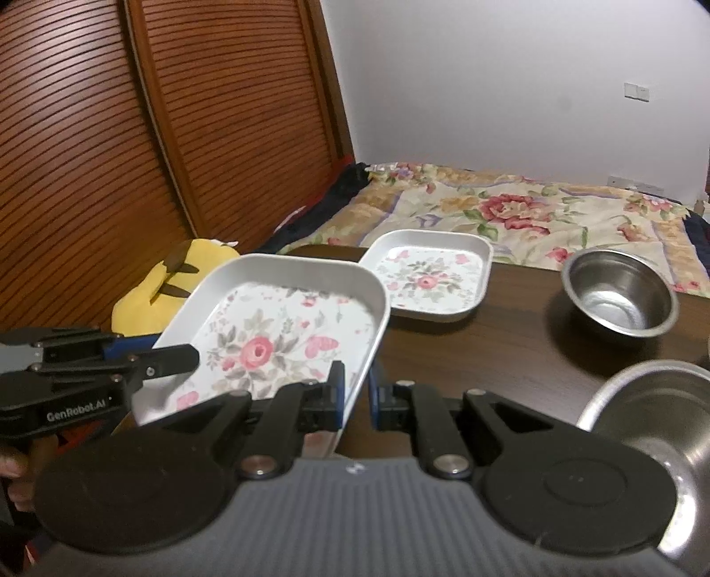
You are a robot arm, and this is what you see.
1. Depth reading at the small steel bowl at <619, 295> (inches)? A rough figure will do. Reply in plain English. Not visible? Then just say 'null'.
I'd estimate 10in.
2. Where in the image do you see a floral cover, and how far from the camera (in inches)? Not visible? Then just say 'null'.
<510, 209>, 39in
